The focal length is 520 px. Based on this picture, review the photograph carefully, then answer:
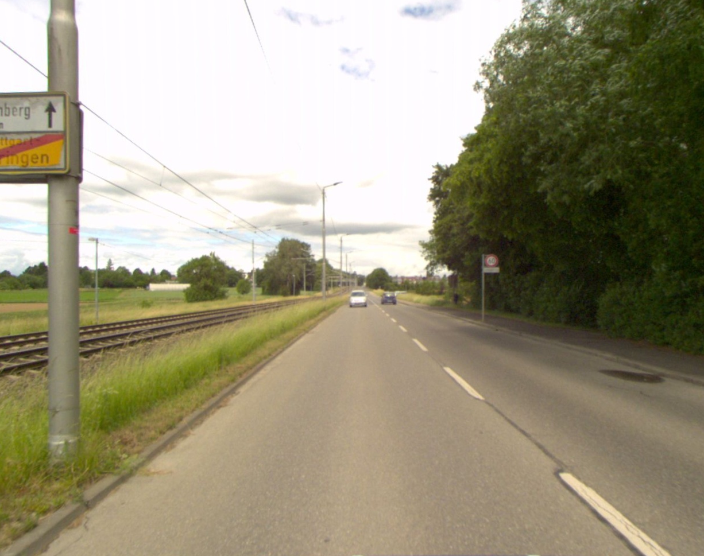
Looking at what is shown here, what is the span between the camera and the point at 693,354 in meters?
11.9

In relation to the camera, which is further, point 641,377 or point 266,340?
point 266,340

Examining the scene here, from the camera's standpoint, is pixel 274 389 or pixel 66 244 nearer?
pixel 66 244

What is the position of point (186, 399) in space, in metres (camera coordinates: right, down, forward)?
(-2.48, 1.83, 7.81)

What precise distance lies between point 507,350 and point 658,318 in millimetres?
3798

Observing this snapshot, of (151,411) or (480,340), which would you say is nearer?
(151,411)

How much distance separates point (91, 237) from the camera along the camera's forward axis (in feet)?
105

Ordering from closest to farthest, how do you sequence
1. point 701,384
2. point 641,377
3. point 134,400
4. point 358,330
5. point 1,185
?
point 1,185 → point 134,400 → point 701,384 → point 641,377 → point 358,330

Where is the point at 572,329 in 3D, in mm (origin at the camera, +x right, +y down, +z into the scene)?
(8954, 2126, 21120)

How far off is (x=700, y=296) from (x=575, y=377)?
5419mm

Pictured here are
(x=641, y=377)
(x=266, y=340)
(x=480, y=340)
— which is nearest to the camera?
(x=641, y=377)

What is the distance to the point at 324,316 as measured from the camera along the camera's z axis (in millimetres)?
30903

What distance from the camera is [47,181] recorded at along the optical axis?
426 cm

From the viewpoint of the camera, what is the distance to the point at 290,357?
518 inches

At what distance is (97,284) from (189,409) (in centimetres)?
2819

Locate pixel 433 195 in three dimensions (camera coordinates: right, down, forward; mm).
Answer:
(6247, -6307, 40475)

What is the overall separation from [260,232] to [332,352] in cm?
2424

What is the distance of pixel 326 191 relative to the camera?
3714 centimetres

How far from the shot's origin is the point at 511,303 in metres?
34.8

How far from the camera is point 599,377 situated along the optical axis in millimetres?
9831

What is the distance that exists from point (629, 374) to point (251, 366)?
24.9 feet

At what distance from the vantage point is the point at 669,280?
12966 mm

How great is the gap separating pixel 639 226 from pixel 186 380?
1233 cm
